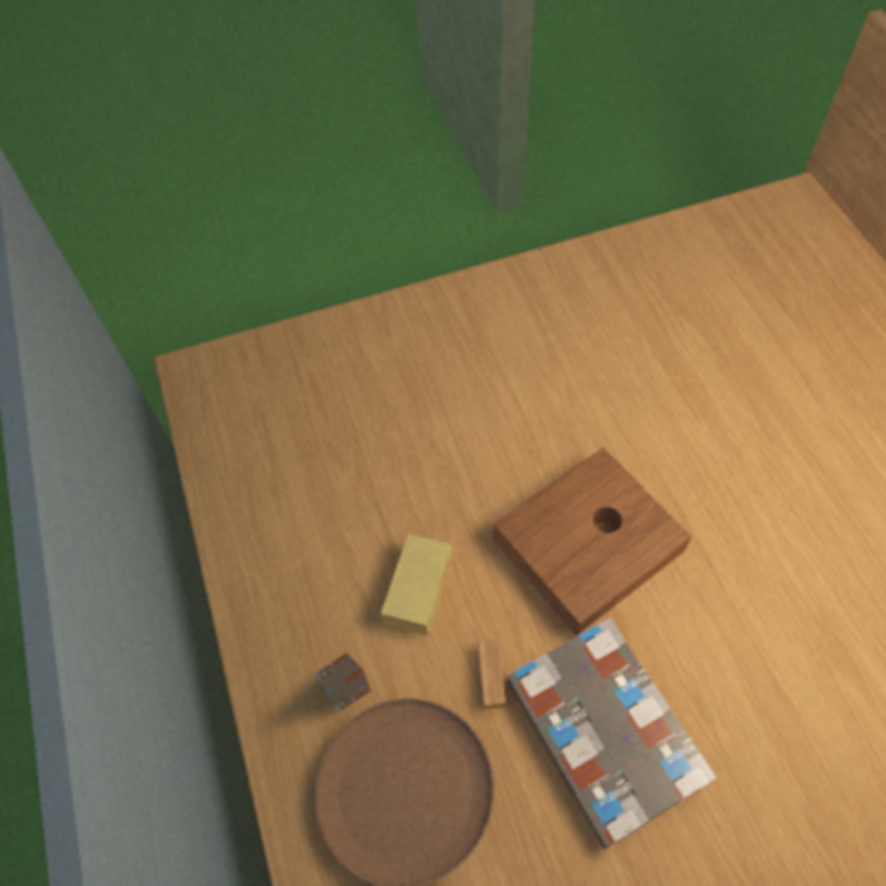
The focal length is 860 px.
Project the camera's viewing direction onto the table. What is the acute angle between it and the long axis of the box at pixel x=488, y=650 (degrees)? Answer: 0
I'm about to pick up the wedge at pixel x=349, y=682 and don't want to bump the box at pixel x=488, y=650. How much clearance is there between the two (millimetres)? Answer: 128
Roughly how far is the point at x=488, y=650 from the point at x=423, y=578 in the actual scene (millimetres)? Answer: 114
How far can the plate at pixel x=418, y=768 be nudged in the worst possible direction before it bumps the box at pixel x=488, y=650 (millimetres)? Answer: 26
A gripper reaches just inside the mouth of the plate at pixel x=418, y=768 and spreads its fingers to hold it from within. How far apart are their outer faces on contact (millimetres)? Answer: 187
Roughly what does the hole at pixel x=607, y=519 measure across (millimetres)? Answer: 37
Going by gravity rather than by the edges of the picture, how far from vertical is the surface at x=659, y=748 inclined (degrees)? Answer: 90
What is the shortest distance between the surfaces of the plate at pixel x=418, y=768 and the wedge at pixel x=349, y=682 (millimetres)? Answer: 19
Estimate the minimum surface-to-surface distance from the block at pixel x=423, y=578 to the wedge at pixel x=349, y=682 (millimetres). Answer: 55
